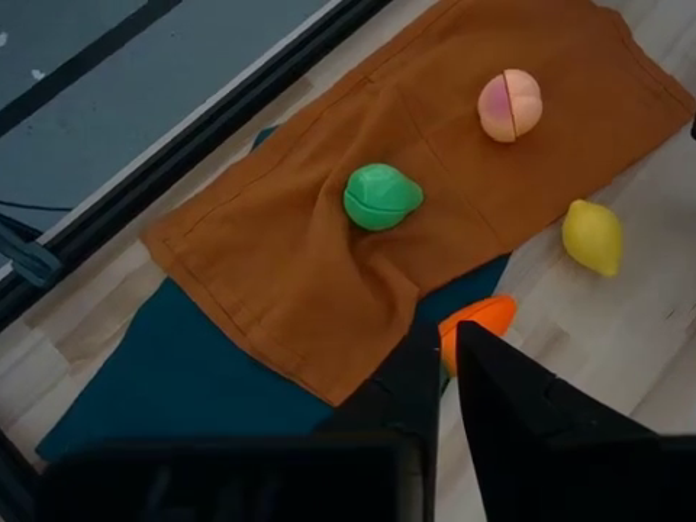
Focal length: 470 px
(1) If the arm must stay on the far side of the lemon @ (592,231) from the green fruit @ (382,193), which side of the lemon should it be on, right or left?
Solution: Right
(2) If the lemon tows the green fruit @ (382,193) behind it, which way is the pair heading in the image, left or right?
Solution: Right
